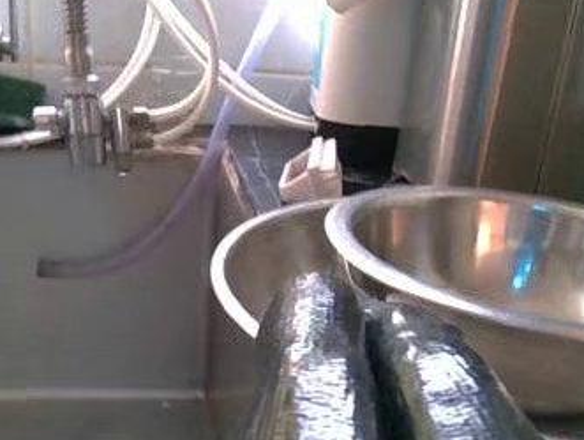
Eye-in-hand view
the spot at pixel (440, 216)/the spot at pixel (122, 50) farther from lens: the spot at pixel (122, 50)
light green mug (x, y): can't see any light green mug
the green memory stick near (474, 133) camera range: not in the image
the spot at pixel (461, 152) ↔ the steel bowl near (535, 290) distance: 6 inches
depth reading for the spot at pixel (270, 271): 9 inches
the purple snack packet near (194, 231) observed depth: no purple snack packet in view
